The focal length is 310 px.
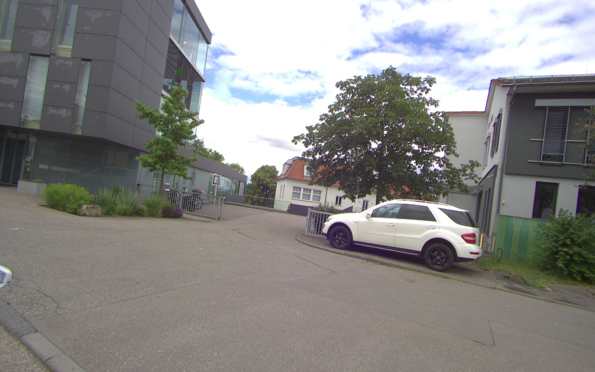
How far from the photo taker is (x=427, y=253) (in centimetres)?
831

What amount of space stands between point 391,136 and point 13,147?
67.8 feet

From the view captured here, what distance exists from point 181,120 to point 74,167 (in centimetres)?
808

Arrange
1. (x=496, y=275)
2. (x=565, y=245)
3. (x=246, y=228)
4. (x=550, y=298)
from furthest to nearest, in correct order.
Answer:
(x=246, y=228)
(x=565, y=245)
(x=496, y=275)
(x=550, y=298)

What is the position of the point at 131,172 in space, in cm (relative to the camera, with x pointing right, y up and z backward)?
(-907, 116, -1655)

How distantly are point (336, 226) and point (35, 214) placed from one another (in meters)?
8.70

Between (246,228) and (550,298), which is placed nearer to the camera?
(550,298)

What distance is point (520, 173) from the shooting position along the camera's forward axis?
14.0 m

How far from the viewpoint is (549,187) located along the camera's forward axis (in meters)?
14.6

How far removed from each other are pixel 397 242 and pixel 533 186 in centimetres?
937

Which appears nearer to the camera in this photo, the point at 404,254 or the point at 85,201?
the point at 404,254

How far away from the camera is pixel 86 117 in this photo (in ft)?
43.3

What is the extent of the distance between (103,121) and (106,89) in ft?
4.47

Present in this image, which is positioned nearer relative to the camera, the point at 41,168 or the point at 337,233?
the point at 337,233

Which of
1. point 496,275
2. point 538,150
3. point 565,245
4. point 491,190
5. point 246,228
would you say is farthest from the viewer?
point 491,190

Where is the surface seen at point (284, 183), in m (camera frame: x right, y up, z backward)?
(-1.83, 1.42, -40.69)

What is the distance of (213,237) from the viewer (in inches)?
359

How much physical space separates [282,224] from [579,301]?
41.9 feet

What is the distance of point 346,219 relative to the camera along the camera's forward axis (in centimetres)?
964

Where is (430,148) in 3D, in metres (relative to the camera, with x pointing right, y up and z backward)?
(4.96, 1.66, -11.53)

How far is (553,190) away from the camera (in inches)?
611

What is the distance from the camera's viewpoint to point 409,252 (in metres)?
8.59

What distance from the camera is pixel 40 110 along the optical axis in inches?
534
